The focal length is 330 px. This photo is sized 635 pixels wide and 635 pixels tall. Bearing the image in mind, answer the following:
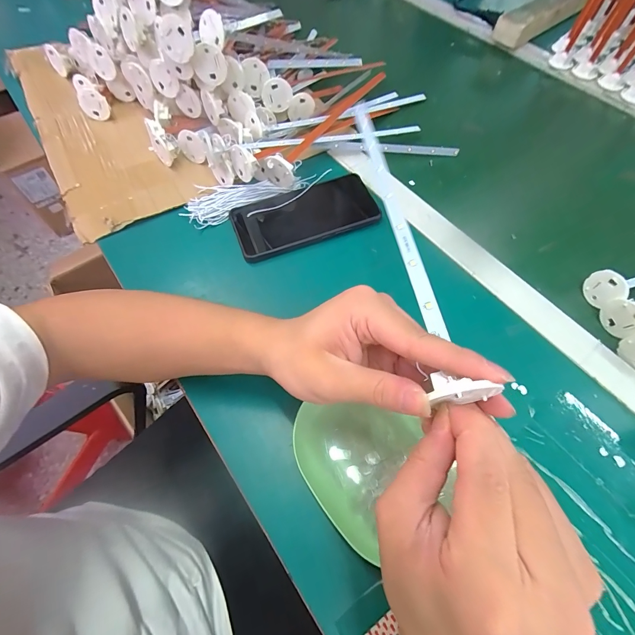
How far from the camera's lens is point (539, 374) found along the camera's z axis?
0.992 ft

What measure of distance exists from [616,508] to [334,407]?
0.229m

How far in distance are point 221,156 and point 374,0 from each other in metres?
0.642

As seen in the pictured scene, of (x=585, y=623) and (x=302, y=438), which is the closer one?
(x=585, y=623)

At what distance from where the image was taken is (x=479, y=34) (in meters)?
0.603

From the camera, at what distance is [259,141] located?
39.0cm

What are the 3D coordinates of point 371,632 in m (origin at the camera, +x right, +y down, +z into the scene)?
(0.036, 0.211, 0.223)

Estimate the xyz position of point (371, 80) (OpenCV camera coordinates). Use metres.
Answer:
(0.080, -0.351, 0.490)

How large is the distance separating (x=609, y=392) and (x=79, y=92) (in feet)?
2.268

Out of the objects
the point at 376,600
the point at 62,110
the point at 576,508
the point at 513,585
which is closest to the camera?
the point at 513,585

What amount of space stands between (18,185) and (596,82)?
56.57 inches

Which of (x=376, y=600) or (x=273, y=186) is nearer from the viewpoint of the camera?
(x=376, y=600)

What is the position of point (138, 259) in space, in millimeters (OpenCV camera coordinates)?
(-208, -67, 386)

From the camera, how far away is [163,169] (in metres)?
0.420

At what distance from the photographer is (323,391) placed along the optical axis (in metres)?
0.187

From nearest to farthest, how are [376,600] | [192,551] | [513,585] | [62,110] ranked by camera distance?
[513,585] < [376,600] < [192,551] < [62,110]

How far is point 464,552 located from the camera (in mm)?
120

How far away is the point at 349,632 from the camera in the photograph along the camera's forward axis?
22.2 cm

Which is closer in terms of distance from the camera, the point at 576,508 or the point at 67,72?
the point at 576,508

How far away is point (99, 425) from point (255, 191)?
28.33 inches

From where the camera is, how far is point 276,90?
0.407 meters

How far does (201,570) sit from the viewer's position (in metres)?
0.379

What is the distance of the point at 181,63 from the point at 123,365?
323 mm
